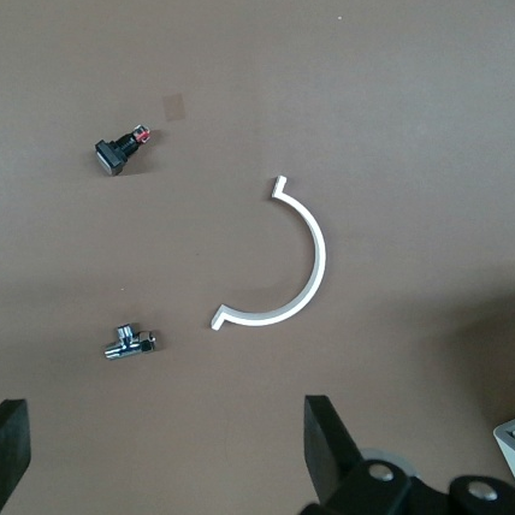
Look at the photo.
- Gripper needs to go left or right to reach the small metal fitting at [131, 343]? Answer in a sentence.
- Aligning the TCP with the small metal fitting at [131, 343] requires a shift to the left.
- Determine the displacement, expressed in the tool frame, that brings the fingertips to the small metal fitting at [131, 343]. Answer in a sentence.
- The gripper should go 7.0 cm to the left, 10.4 cm down and 38.1 cm forward.
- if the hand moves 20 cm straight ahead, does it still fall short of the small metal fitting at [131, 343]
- Yes.
